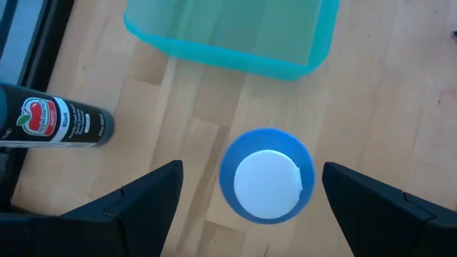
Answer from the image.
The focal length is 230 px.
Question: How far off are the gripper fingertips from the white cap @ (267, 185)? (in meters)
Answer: ~0.019 m

